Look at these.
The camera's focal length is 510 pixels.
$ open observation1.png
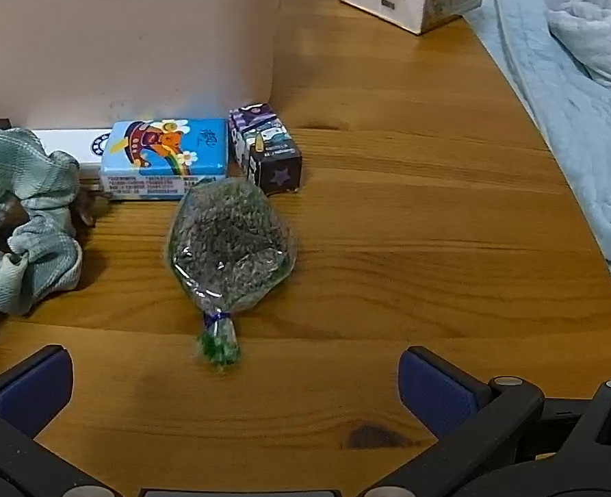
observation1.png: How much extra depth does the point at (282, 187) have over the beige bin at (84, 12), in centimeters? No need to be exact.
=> 5
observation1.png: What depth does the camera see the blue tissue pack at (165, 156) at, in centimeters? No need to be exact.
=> 25
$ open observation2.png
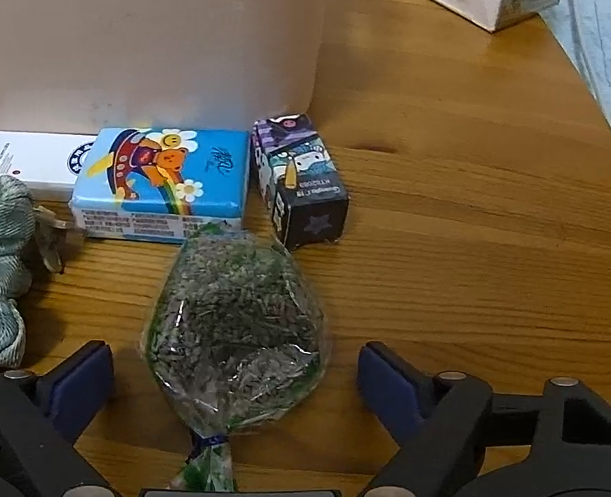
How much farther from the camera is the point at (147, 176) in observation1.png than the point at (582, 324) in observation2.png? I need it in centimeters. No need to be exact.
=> 6
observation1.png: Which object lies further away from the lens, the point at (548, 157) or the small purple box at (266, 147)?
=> point at (548, 157)
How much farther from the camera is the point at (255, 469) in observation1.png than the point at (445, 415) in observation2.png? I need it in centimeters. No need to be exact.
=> 9
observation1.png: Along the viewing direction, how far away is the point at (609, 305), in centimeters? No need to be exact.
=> 24
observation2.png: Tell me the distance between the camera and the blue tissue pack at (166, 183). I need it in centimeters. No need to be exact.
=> 18
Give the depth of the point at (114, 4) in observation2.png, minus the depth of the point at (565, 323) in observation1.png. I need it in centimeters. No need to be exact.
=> -7
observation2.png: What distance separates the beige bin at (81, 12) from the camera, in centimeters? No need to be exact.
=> 16
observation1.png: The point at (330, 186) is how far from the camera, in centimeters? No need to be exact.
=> 28
